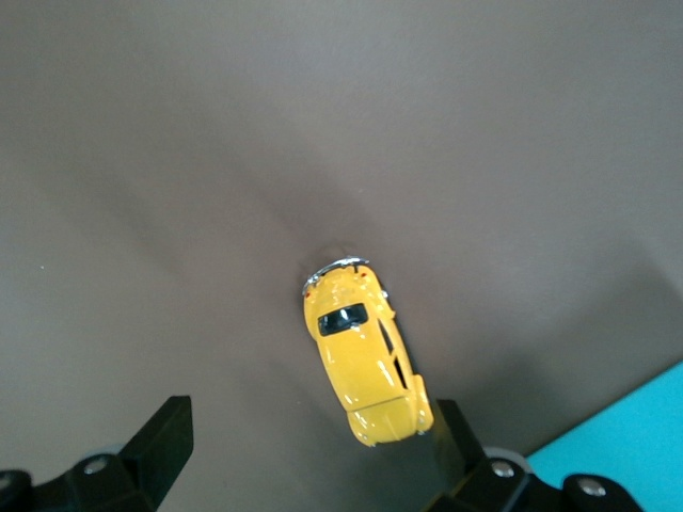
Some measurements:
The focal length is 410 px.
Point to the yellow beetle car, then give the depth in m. (362,355), 0.212 meters
